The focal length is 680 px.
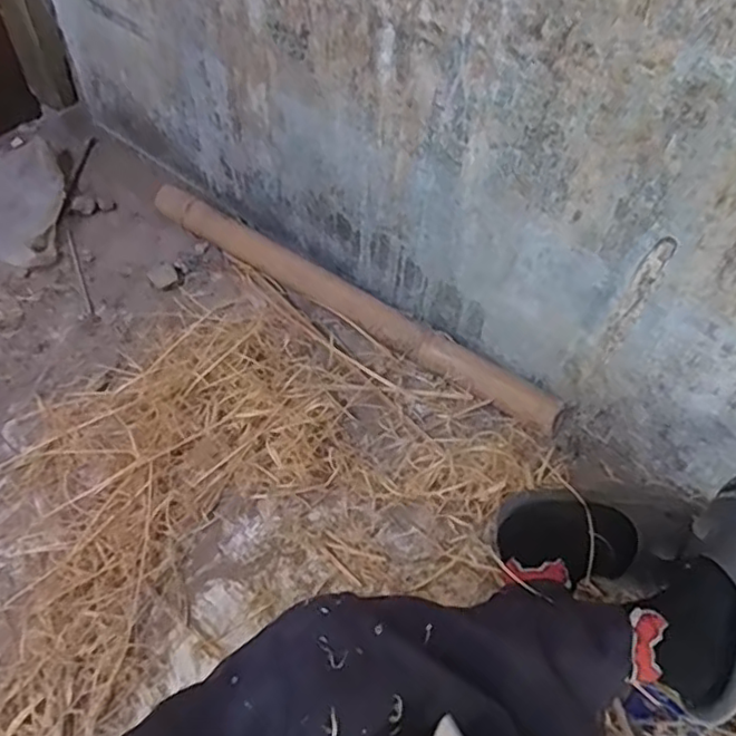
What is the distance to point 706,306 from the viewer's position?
822mm

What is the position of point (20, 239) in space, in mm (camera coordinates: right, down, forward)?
(-676, -251, 1322)

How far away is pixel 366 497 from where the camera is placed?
1.00m

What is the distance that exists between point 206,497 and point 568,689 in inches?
22.10

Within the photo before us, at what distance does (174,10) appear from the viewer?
114.2cm

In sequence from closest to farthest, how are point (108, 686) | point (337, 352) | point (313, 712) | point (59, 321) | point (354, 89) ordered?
point (313, 712) → point (108, 686) → point (354, 89) → point (337, 352) → point (59, 321)

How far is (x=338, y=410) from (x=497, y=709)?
0.54 meters

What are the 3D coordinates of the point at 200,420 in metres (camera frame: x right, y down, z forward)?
(-0.261, 0.082, 1.055)

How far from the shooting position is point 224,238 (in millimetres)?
1343

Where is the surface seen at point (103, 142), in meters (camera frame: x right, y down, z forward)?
(-0.607, -0.518, 1.558)

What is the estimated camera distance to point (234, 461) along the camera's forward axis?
3.339ft

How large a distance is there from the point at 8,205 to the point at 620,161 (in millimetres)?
1158

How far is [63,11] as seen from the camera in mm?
1400

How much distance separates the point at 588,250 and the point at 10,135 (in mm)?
1401

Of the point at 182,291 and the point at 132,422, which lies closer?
the point at 132,422

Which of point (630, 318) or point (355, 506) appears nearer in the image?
point (630, 318)

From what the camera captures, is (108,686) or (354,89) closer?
(108,686)

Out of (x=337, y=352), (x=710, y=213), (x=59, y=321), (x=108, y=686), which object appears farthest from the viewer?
(x=59, y=321)

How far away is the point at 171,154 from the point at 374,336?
670mm

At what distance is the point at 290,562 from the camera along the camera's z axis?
3.182ft

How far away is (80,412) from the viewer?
1046 mm

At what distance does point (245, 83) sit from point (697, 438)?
90.4cm

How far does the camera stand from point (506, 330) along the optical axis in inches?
43.05
